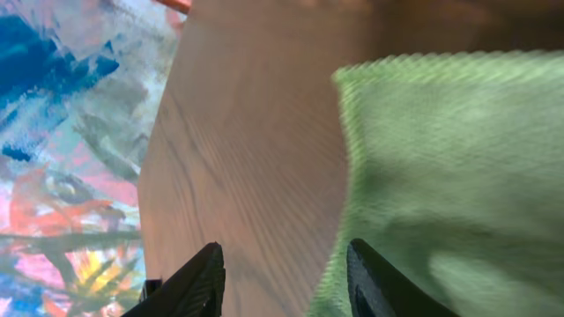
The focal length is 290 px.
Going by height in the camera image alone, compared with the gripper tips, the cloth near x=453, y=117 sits higher.
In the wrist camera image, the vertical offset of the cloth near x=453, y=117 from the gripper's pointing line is 42 mm up.
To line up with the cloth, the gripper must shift right.
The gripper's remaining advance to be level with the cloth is 27 mm.
